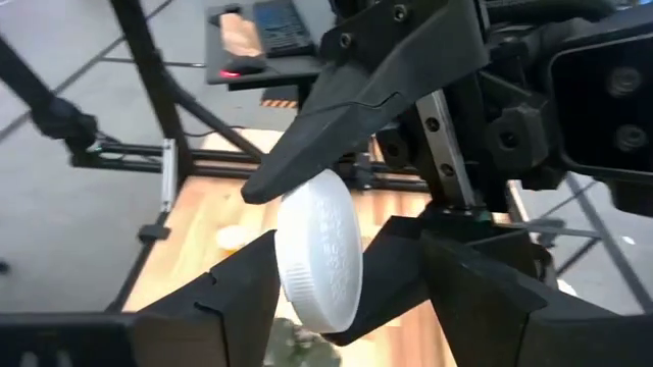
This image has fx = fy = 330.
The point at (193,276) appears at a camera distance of 596 millimetres.
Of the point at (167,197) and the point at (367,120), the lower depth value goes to the point at (367,120).
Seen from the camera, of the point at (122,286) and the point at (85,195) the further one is the point at (85,195).
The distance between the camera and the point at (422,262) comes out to 104 millimetres.
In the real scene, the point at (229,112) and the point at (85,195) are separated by 978 millimetres, point to point.
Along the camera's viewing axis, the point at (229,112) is 2249 millimetres out.
